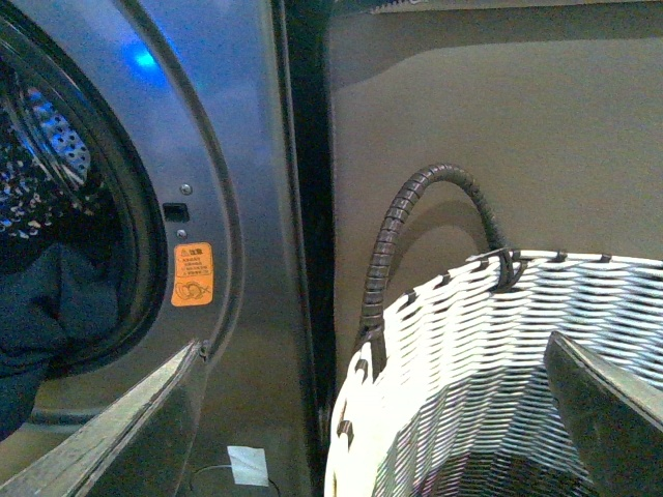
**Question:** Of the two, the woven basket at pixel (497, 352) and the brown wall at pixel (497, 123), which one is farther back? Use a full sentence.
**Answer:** Between the woven basket at pixel (497, 352) and the brown wall at pixel (497, 123), the one lying at greater depth is the woven basket.

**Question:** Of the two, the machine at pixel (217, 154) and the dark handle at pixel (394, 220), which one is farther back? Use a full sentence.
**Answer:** Between the machine at pixel (217, 154) and the dark handle at pixel (394, 220), the one lying at greater depth is the machine.

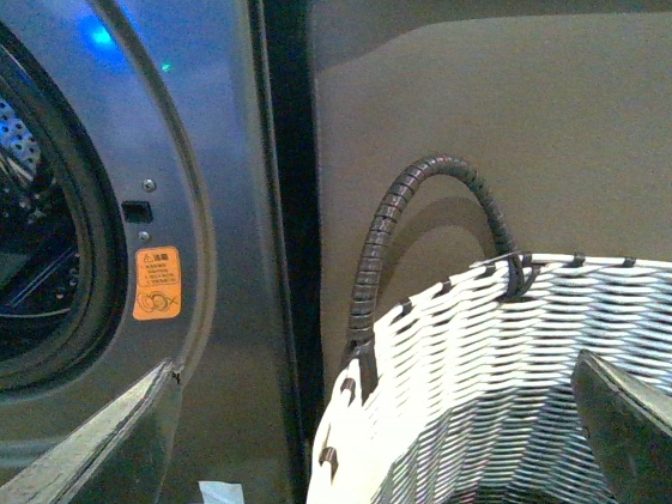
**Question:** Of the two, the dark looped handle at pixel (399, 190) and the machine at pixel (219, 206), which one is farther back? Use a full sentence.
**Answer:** Between the dark looped handle at pixel (399, 190) and the machine at pixel (219, 206), the one lying at greater depth is the machine.

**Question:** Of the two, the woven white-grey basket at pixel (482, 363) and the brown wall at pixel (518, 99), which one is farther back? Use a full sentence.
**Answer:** Between the woven white-grey basket at pixel (482, 363) and the brown wall at pixel (518, 99), the one lying at greater depth is the woven white-grey basket.

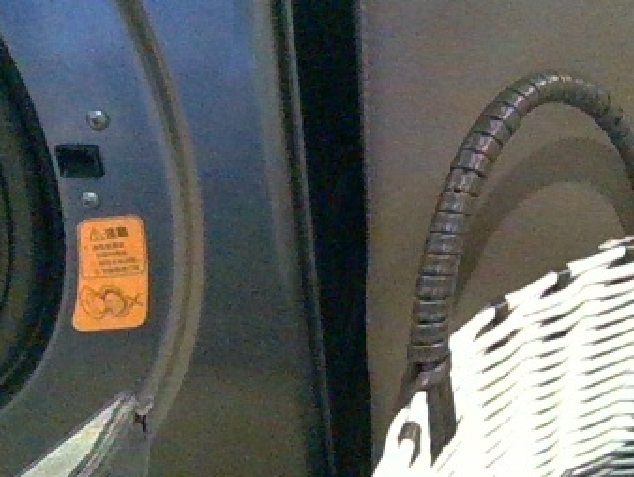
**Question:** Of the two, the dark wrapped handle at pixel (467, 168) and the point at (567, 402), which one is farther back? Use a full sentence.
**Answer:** Between the dark wrapped handle at pixel (467, 168) and the point at (567, 402), the one lying at greater depth is the point at (567, 402).

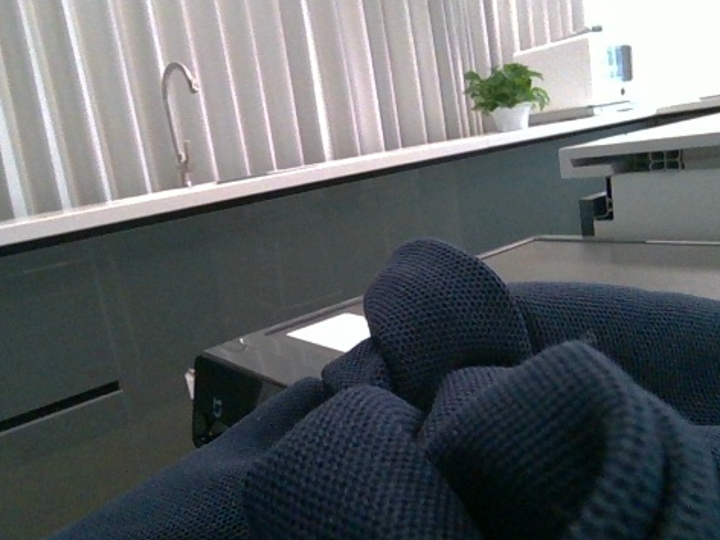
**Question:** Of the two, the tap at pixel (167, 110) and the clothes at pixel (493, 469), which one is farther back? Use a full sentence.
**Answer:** Between the tap at pixel (167, 110) and the clothes at pixel (493, 469), the one lying at greater depth is the tap.

